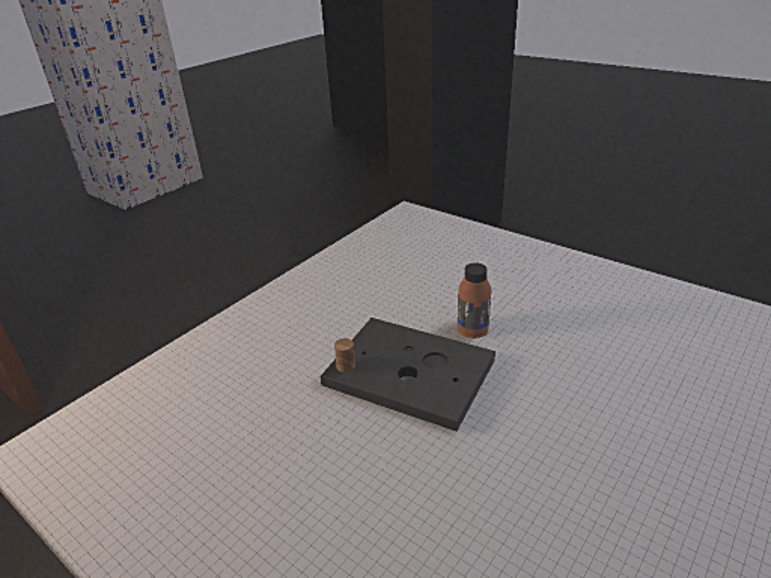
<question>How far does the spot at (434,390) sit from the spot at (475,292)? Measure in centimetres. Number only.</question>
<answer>14.8</answer>
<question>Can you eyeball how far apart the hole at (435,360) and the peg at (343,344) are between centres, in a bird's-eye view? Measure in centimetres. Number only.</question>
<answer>11.5</answer>
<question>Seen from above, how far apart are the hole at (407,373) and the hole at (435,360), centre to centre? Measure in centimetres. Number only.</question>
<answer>4.3</answer>
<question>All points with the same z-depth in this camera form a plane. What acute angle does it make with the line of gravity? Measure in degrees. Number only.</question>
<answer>34</answer>
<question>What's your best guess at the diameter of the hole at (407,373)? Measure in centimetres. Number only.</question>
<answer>2.6</answer>
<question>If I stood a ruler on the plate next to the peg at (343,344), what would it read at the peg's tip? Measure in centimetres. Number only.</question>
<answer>3.6</answer>
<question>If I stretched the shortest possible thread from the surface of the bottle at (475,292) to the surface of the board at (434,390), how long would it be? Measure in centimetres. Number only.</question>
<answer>3.1</answer>
